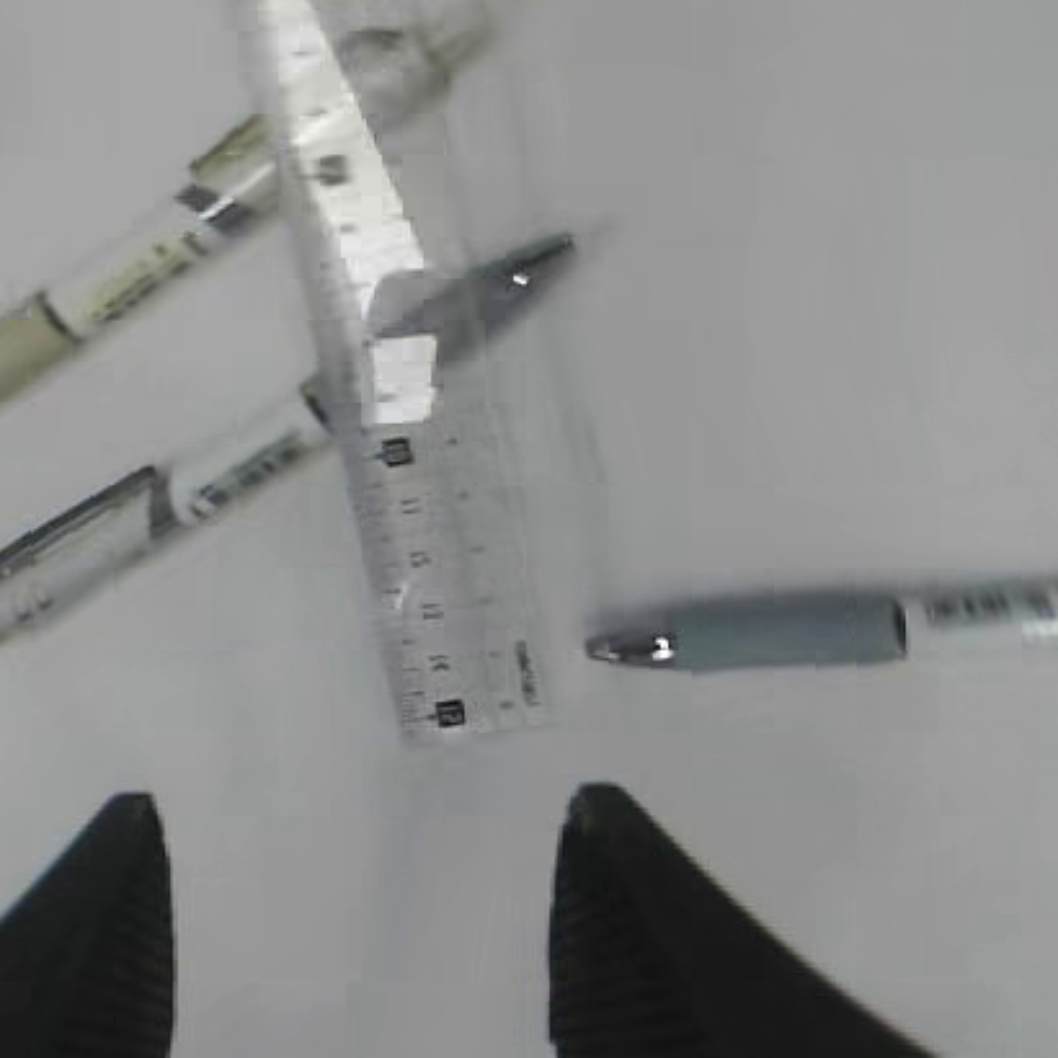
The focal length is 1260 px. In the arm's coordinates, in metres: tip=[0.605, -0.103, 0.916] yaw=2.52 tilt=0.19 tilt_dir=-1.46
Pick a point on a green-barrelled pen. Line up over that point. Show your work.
Green-barrelled pen: at (91, 300)
Going straight down, the gripper lands at: (427, 511)
Error right in the image ≈ -0.062 m
Error up in the image ≈ 0.039 m
Image right, in the arm's axes = (cos(yaw), sin(yaw)) = (cos(2.52), sin(2.52)) = (-0.813, 0.582)
Image up, in the arm's axes = (-sin(yaw), cos(yaw)) = (-0.582, -0.813)
Move = error right · image right + error up · image up = -0.062 · (-0.813, 0.582) + 0.039 · (-0.582, -0.813) = (0.028, -0.068) m
New position = tip + move = (0.605, -0.103) + (0.028, -0.068) = (0.633, -0.171) m
Distance to move = √(0.028² + (-0.068)²) = 0.074 m
Already lined up (within 0.02 m)? 0.074 ≥ 0.02, so no
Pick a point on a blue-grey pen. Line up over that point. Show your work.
Blue-grey pen: at (878, 623)
Going straight down, the gripper lands at: (427, 511)
Error right in the image ≈ 0.082 m
Error up in the image ≈ -0.016 m
Image right, in the arm's axes = (cos(yaw), sin(yaw)) = (cos(2.52), sin(2.52)) = (-0.813, 0.582)
Image up, in the arm's axes = (-sin(yaw), cos(yaw)) = (-0.582, -0.813)
Move = error right · image right + error up · image up = 0.082 · (-0.813, 0.582) + (-0.016) · (-0.582, -0.813) = (-0.057, 0.061) m
New position = tip + move = (0.605, -0.103) + (-0.057, 0.061) = (0.548, -0.042) m
Distance to move = √((-0.057)² + 0.061²) = 0.083 m
Already lined up (within 0.02 m)? 0.083 ≥ 0.02, so no
